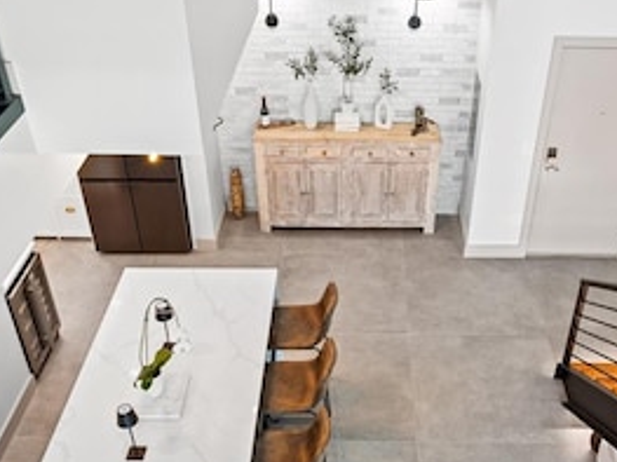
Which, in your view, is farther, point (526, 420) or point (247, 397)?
point (526, 420)

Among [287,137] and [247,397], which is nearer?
[247,397]

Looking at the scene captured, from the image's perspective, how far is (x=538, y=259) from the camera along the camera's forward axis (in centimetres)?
649

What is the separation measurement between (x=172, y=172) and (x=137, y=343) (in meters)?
2.24

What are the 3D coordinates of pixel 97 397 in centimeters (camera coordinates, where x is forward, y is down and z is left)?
(397, 93, 116)

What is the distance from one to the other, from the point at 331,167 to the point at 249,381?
2979mm

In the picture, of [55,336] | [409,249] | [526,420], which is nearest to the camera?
[526,420]

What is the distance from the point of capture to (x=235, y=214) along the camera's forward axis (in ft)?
23.6

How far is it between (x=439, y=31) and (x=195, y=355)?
3.70 m

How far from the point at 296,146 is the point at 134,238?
66.7 inches

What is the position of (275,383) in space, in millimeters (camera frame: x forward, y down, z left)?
(4531, 992, 203)

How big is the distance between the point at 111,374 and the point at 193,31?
2.07 metres

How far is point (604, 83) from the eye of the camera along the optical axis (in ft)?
18.5

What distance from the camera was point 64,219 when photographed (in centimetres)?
681

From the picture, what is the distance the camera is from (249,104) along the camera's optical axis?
6.75 metres

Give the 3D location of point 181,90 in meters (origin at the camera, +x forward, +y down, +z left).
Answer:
(3.05, -0.58, 0.52)

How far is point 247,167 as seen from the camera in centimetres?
708

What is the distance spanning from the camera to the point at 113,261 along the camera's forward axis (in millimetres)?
6646

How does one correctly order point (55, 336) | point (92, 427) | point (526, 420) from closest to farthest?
point (92, 427), point (526, 420), point (55, 336)

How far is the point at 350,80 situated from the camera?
6.52 meters

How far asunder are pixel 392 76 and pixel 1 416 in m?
4.22

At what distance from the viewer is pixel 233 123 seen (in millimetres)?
6835
